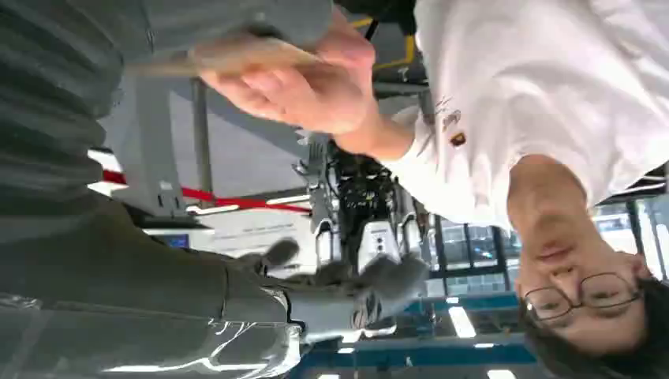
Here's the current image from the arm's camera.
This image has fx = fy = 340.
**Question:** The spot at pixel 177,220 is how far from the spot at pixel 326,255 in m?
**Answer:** about 0.9 m

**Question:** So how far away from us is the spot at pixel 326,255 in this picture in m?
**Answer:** about 1.9 m

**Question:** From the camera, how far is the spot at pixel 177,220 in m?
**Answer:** about 1.3 m

